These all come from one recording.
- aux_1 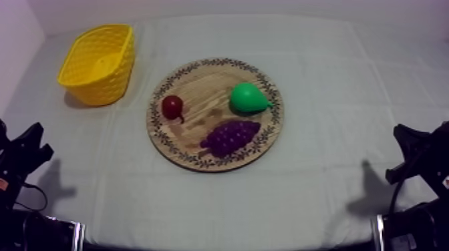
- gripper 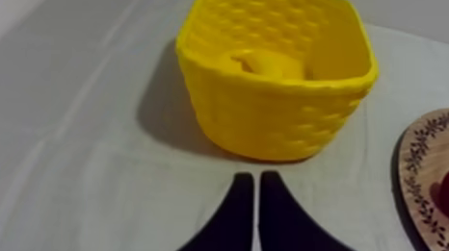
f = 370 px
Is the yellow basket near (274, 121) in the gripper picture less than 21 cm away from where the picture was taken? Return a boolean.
false
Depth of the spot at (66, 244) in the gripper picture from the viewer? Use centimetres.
29.0 cm
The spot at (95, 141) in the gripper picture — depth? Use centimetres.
38.9 cm
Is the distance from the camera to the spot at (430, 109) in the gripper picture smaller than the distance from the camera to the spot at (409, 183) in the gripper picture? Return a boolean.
false
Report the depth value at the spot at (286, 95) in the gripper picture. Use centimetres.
31.5 cm
